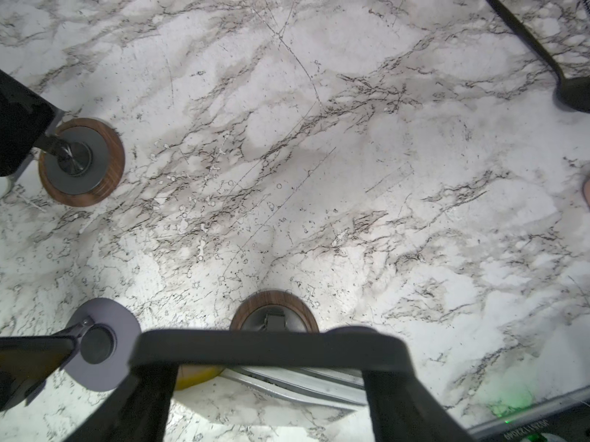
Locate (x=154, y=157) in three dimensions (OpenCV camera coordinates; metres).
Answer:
(-0.157, -0.067, 0.258)

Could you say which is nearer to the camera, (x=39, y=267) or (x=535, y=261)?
(x=39, y=267)

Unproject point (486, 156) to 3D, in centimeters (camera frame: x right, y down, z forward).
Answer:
(20.7, -6.7, 29.5)

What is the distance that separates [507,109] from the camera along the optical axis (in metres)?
0.301

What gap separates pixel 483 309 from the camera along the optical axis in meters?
0.282

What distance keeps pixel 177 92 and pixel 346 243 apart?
0.808 ft

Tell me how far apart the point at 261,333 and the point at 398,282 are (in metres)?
0.244

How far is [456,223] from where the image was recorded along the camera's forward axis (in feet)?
0.938

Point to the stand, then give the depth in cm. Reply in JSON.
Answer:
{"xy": [274, 296], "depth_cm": 25.8}

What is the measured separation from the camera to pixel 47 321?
0.771ft

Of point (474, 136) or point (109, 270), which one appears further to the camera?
point (474, 136)

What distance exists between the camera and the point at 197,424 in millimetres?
244

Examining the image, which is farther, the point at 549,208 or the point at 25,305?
the point at 549,208

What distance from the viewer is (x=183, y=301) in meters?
0.251

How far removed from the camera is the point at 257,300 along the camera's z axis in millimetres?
254

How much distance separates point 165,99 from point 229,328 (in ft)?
0.809

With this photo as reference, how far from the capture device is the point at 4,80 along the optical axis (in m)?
0.160

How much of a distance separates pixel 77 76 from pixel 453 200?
1.455 feet
